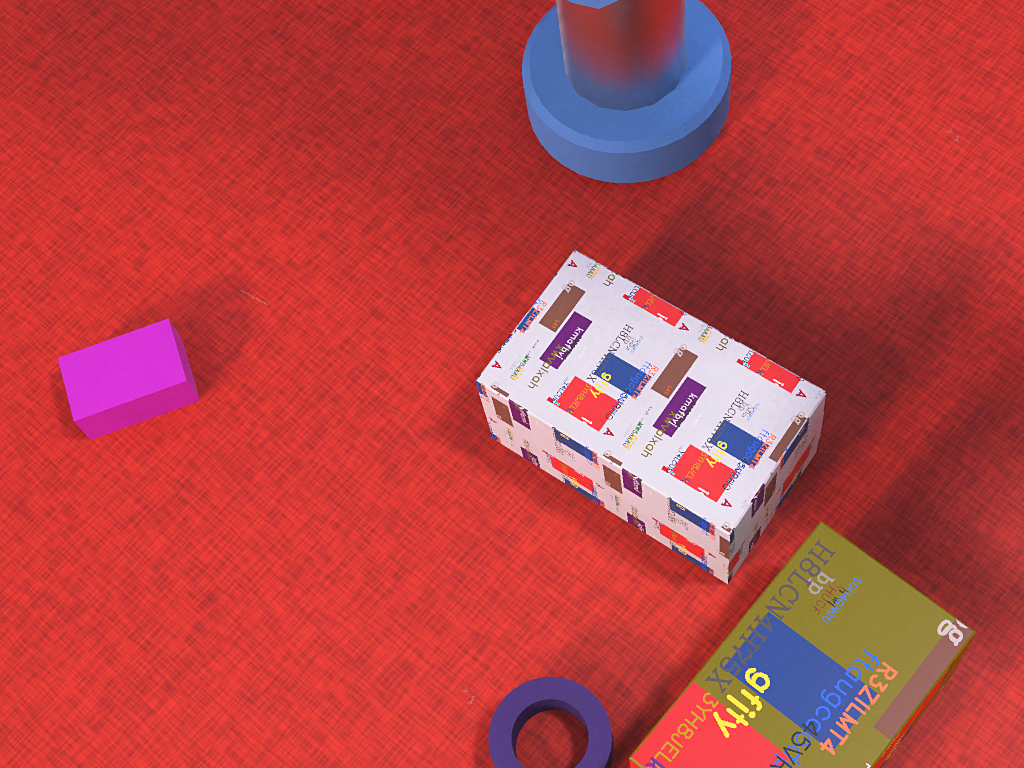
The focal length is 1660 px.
Guess how far the block at pixel (128, 379) is from the lens. (Unit: inches) A rough figure will do. Spell it out.
Thirty inches
Depth of the box at pixel (652, 413) from the viewer in inches? A rough figure will do. Spell it out.
Twenty-seven inches
dist the block at pixel (128, 379) to the box at pixel (652, 413) in inches? A rough figure will do. Spell it out.
Ten inches
